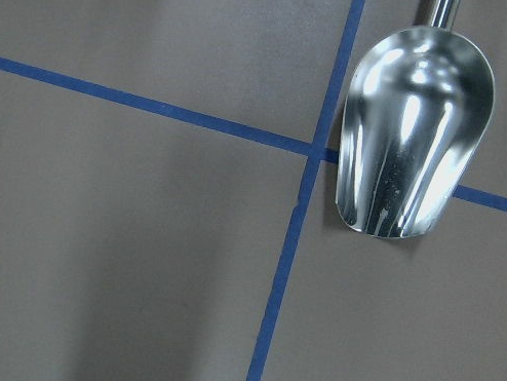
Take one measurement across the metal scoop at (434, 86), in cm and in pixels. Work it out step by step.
Physical size: about 9.1 cm
Edge pixels: (366, 55), (491, 112)
Size in the image = sqrt((491 - 366)^2 + (112 - 55)^2) = 137 px
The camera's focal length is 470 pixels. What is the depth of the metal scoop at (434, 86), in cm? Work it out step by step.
Depth = focal length * physical size / size in the image = 470 * 9.1 / 137 = 31.2 cm
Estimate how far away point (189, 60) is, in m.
0.375
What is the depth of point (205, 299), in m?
0.350
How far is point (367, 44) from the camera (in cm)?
36.9
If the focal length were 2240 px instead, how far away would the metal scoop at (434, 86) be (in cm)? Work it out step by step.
Depth = focal length * physical size / size in the image = 2240 * 9.1 / 137 = 148.8 cm
